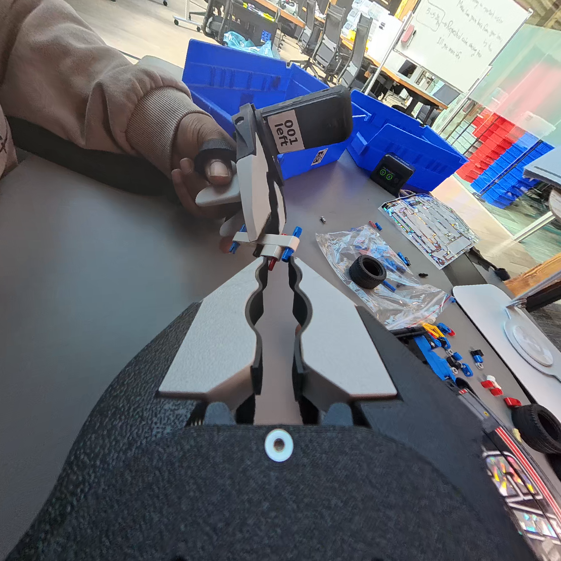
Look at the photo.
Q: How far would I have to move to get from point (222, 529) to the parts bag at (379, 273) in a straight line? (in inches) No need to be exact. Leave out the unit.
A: 12
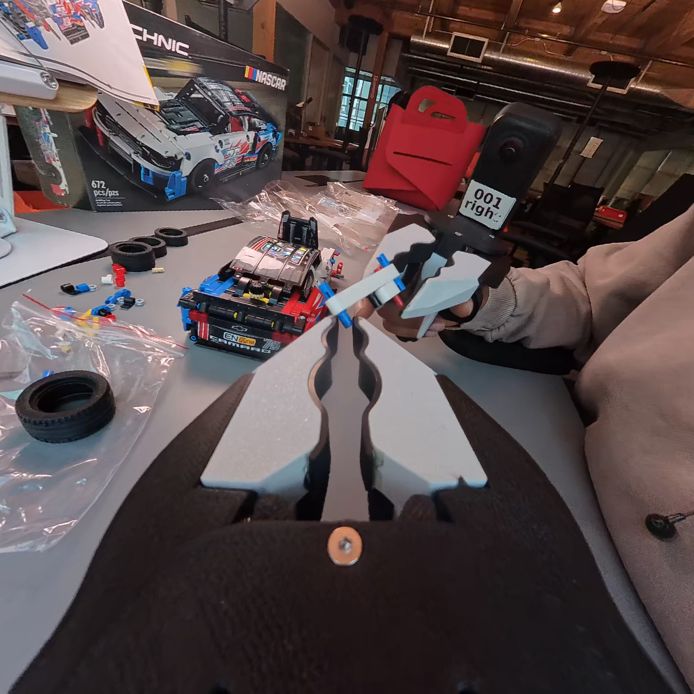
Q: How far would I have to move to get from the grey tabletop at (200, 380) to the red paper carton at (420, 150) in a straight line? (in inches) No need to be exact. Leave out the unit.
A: 39
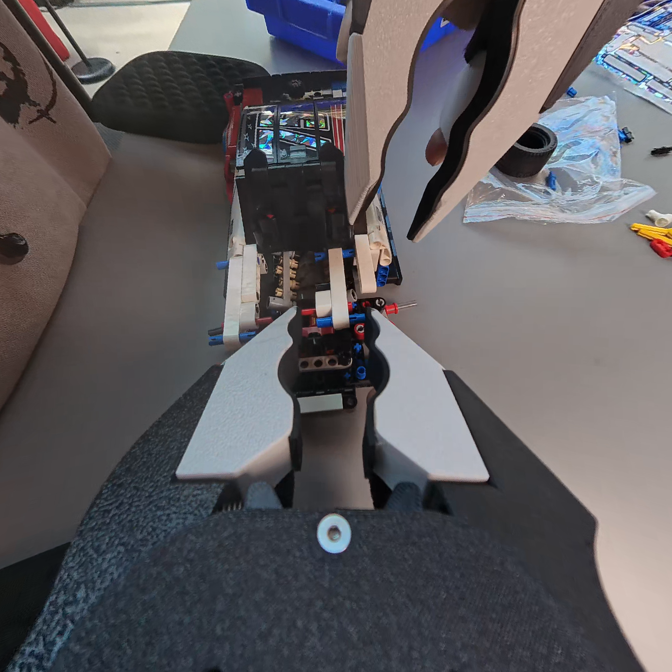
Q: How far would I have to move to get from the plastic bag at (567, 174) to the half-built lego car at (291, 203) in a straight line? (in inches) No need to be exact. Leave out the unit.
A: 10
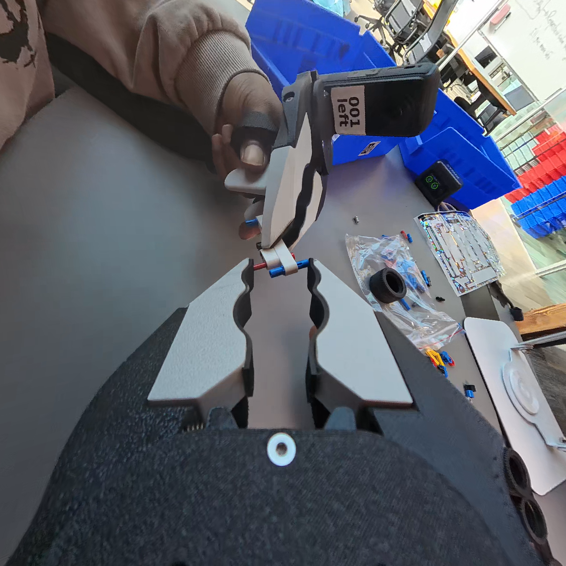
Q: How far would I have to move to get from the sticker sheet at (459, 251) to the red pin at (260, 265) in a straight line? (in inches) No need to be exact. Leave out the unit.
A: 18
